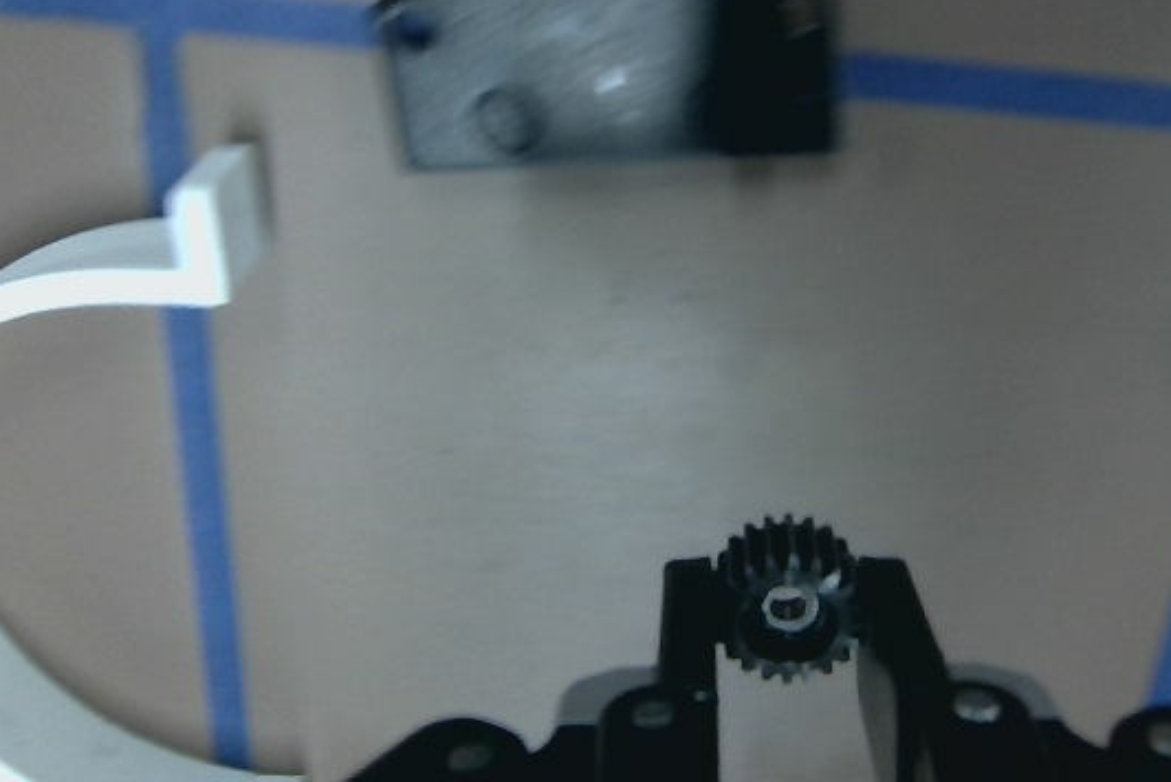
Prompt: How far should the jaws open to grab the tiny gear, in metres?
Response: 0.016 meters

